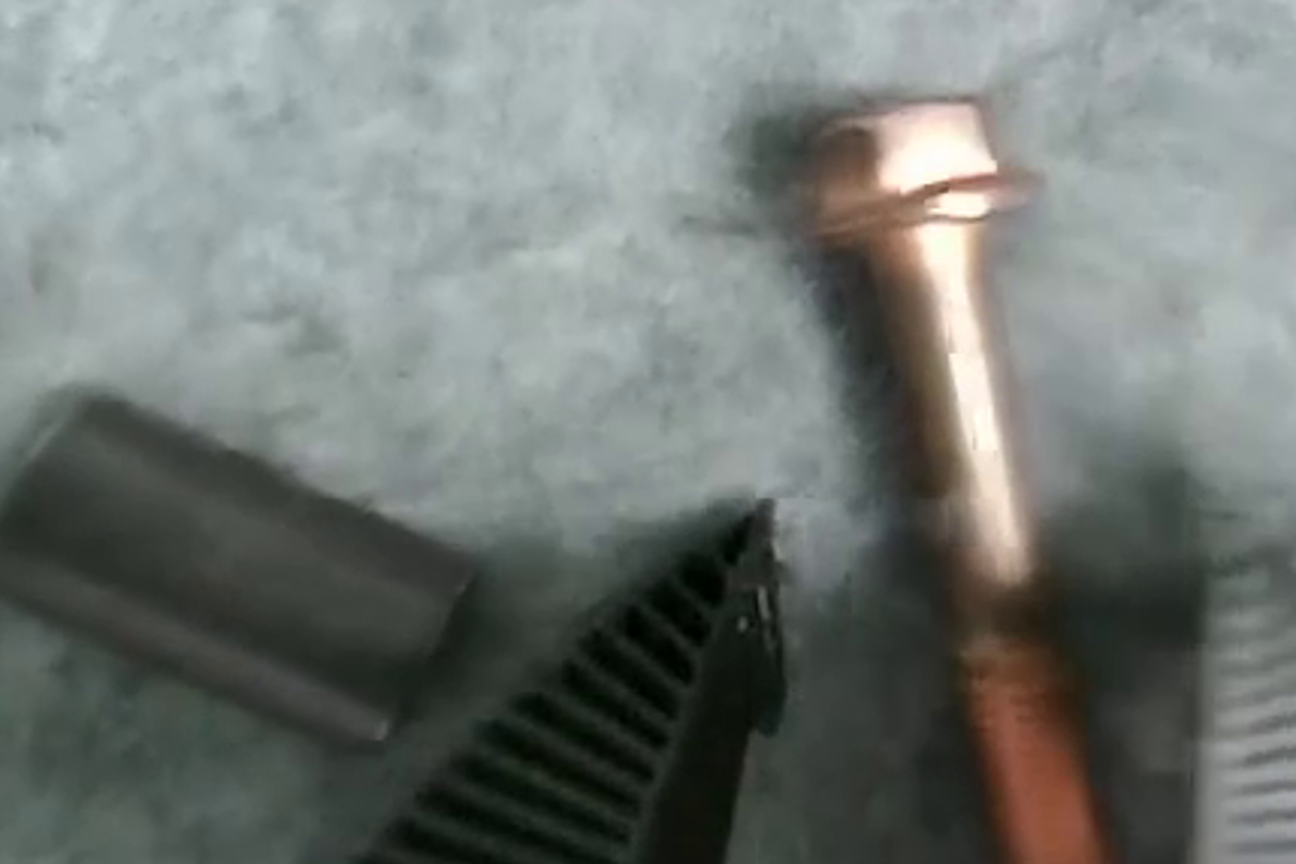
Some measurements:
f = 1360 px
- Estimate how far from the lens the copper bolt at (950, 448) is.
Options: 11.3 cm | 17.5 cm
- 11.3 cm
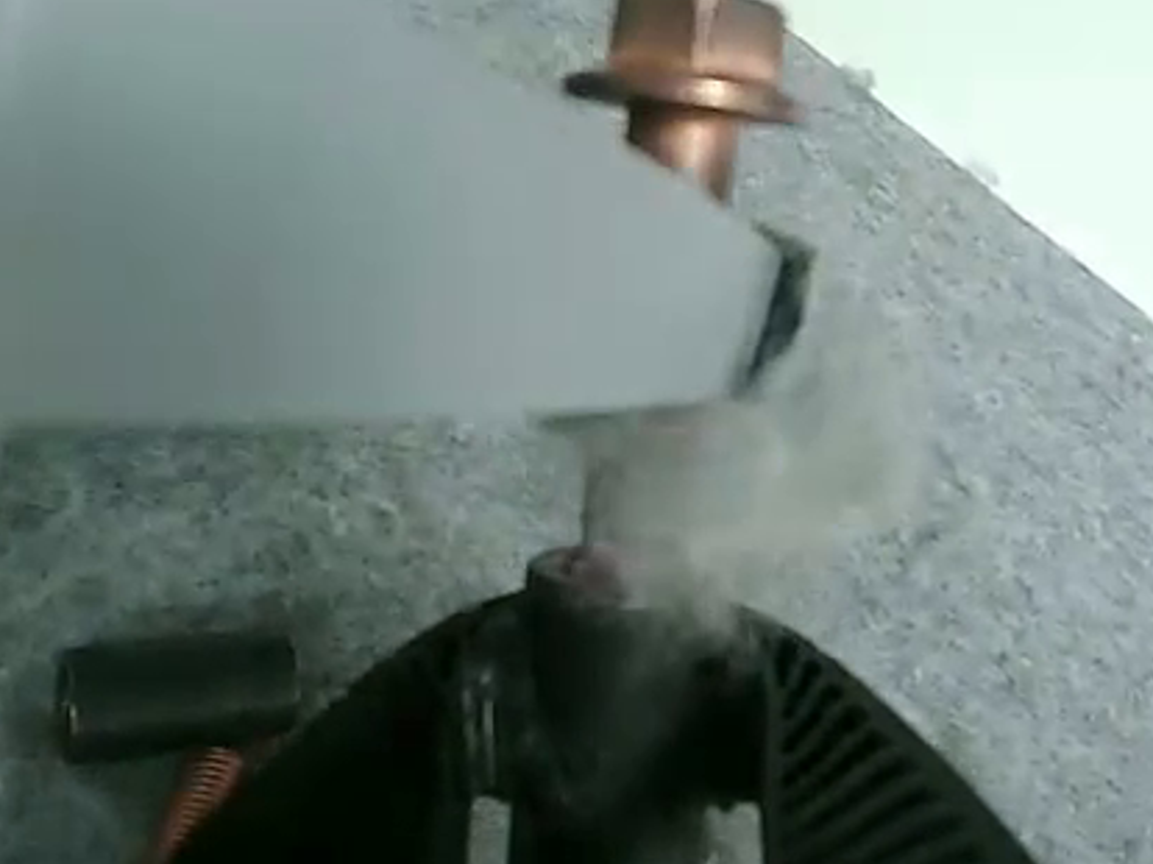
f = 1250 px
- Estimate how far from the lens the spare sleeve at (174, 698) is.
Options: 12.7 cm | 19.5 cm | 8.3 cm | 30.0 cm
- 19.5 cm
